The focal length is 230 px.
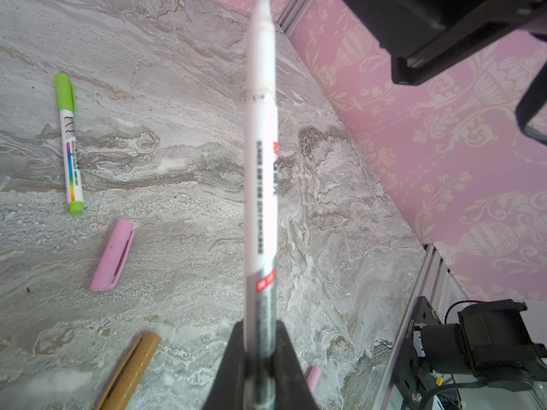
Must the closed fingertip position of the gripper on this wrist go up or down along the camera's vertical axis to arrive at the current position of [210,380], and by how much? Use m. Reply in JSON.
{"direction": "down", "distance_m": 0.095}

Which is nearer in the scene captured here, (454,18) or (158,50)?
(454,18)

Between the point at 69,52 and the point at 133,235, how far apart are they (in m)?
0.21

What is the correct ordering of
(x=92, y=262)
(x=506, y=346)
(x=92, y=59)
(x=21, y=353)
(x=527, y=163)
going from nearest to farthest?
(x=21, y=353) < (x=92, y=262) < (x=92, y=59) < (x=506, y=346) < (x=527, y=163)

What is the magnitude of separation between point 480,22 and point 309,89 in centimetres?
56.4

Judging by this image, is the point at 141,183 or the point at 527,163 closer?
the point at 141,183

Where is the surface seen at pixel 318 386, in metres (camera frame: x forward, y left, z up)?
(0.264, -0.049, -0.189)

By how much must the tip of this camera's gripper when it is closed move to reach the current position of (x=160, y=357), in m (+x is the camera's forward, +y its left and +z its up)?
(0.092, 0.087, -0.068)

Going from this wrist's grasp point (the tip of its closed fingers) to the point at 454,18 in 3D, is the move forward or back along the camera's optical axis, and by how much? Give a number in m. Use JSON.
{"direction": "back", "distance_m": 0.017}

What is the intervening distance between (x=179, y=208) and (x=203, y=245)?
0.153 feet

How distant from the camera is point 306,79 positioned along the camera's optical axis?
23.98 inches

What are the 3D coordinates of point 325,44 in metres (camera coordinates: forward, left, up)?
(0.654, -0.147, 0.424)

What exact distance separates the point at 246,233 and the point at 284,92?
0.50 metres

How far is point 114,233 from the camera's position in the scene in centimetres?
19.3

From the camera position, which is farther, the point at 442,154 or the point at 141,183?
the point at 442,154

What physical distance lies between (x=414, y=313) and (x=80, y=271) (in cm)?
50.4

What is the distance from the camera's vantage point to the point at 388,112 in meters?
0.61

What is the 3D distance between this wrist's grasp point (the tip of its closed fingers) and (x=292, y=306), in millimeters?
206

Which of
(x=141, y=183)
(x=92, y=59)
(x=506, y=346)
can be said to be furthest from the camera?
(x=506, y=346)

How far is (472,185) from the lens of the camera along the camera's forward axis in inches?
21.94

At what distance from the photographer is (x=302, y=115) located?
1.670ft

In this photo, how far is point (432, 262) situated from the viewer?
590mm

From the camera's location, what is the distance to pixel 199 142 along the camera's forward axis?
0.30m

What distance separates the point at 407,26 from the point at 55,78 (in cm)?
30.2

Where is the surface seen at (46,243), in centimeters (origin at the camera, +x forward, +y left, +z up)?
(17.1, 17.7, -2.8)

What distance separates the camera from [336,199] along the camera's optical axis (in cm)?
45.2

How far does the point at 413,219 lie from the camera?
2.127 feet
